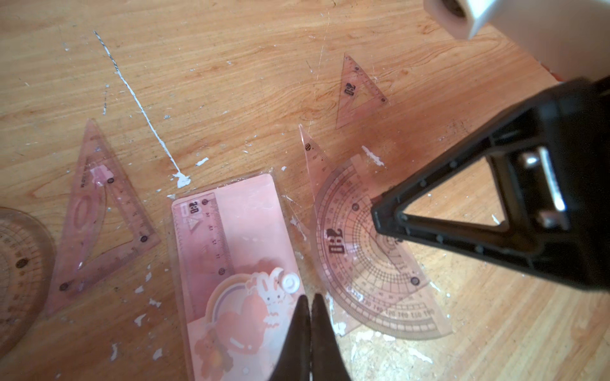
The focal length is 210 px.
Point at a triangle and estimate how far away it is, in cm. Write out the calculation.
Pixel: (356, 107)
Endpoints: (340, 92), (385, 96)
Size in pixels = sqrt((385 - 340)^2 + (96 - 92)^2) = 45 px
Real size: about 5.5 cm
Distance = focal length * real size / size in pixels = 210 * 5.5 / 45 = 25.7 cm
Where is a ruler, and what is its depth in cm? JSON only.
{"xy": [100, 177], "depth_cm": 16.0}
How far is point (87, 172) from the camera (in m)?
0.16
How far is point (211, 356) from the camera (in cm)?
13.6
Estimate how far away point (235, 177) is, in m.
0.18
